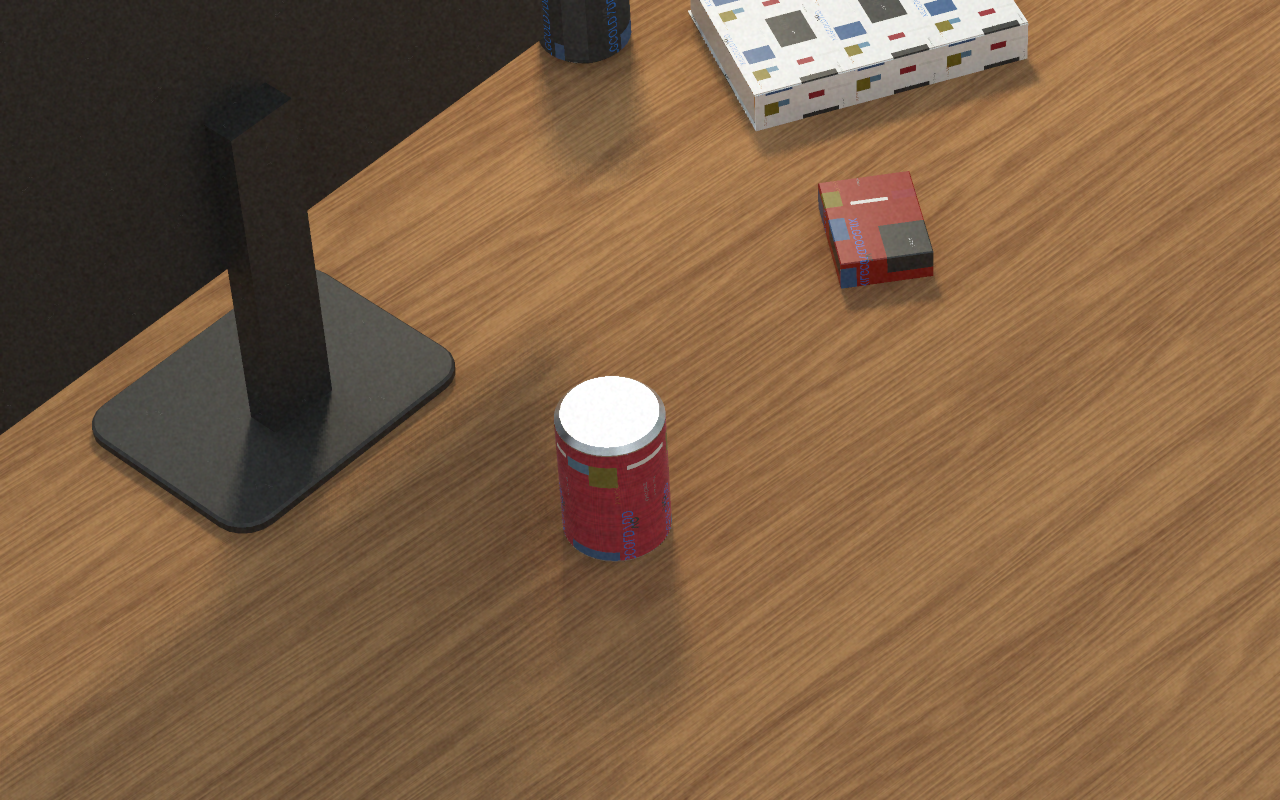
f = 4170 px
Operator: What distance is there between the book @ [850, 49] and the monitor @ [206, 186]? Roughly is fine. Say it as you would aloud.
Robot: fifty-nine centimetres
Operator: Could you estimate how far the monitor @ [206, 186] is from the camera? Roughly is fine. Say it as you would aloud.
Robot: two hundred seventy-four centimetres
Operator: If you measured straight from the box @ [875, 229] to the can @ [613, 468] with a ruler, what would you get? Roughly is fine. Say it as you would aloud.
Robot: thirty-six centimetres
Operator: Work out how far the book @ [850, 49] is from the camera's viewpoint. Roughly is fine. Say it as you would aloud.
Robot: three hundred eleven centimetres
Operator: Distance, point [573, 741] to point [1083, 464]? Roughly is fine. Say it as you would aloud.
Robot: forty-two centimetres
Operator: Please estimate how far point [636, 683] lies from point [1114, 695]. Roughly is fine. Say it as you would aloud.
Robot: thirty-one centimetres
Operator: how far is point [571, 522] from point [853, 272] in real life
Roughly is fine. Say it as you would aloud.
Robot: thirty-two centimetres
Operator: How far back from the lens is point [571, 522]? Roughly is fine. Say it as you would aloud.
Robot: two hundred seventy-nine centimetres
